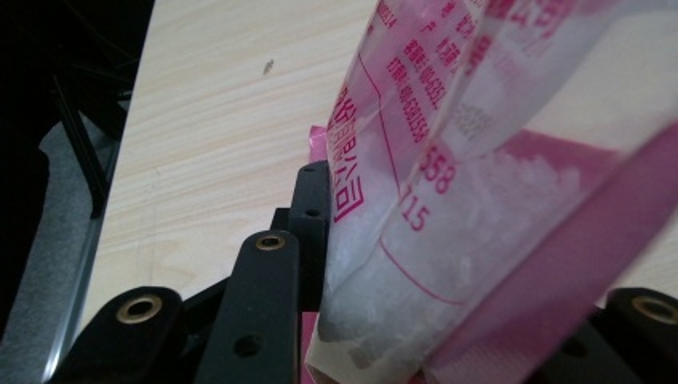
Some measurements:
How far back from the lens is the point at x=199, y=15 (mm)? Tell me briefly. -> Depth: 317 millimeters.
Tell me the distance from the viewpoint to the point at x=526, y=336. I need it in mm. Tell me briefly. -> About 51 millimeters.
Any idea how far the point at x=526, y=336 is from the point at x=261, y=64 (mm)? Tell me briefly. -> Close to 245 millimeters.
